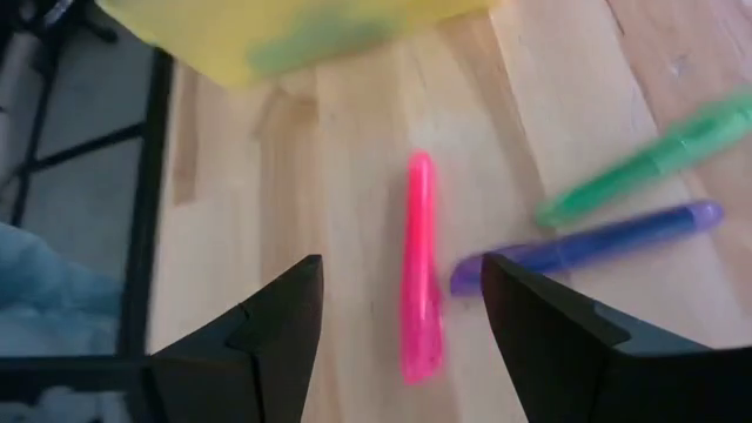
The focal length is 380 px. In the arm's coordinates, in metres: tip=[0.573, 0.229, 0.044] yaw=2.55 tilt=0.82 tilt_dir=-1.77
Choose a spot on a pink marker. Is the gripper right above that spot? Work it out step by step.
Pink marker: at (420, 264)
Going straight down, the gripper lands at: (443, 296)
Error right in the image ≈ -0.008 m
Error up in the image ≈ 0.012 m
Image right, in the arm's axes = (cos(yaw), sin(yaw)) = (cos(2.55), sin(2.55)) = (-0.830, 0.558)
Image up, in the arm's axes = (-sin(yaw), cos(yaw)) = (-0.558, -0.830)
Move = error right · image right + error up · image up = -0.008 · (-0.830, 0.558) + 0.012 · (-0.558, -0.830) = (0.000, -0.014) m
New position = tip + move = (0.573, 0.229) + (0.000, -0.014) = (0.573, 0.215) m
Length of the move = √(0.000² + (-0.014)²) = 0.014 m
Lined up (within 0.02 m)? 0.014 < 0.02, so yes
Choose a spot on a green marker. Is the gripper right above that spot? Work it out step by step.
Green marker: at (646, 159)
Going straight down, the gripper lands at: (443, 296)
Error right in the image ≈ 0.075 m
Error up in the image ≈ 0.043 m
Image right, in the arm's axes = (cos(yaw), sin(yaw)) = (cos(2.55), sin(2.55)) = (-0.830, 0.558)
Image up, in the arm's axes = (-sin(yaw), cos(yaw)) = (-0.558, -0.830)
Move = error right · image right + error up · image up = 0.075 · (-0.830, 0.558) + 0.043 · (-0.558, -0.830) = (-0.086, 0.006) m
New position = tip + move = (0.573, 0.229) + (-0.086, 0.006) = (0.487, 0.235) m
Length of the move = √((-0.086)² + 0.006²) = 0.086 m
Lined up (within 0.02 m)? 0.086 ≥ 0.02, so no
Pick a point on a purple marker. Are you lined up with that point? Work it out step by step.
Purple marker: at (588, 244)
Going straight down, the gripper lands at: (443, 296)
Error right in the image ≈ 0.052 m
Error up in the image ≈ 0.014 m
Image right, in the arm's axes = (cos(yaw), sin(yaw)) = (cos(2.55), sin(2.55)) = (-0.830, 0.558)
Image up, in the arm's axes = (-sin(yaw), cos(yaw)) = (-0.558, -0.830)
Move = error right · image right + error up · image up = 0.052 · (-0.830, 0.558) + 0.014 · (-0.558, -0.830) = (-0.051, 0.017) m
New position = tip + move = (0.573, 0.229) + (-0.051, 0.017) = (0.522, 0.246) m
Length of the move = √((-0.051)² + 0.017²) = 0.054 m
Lined up (within 0.02 m)? 0.054 ≥ 0.02, so no
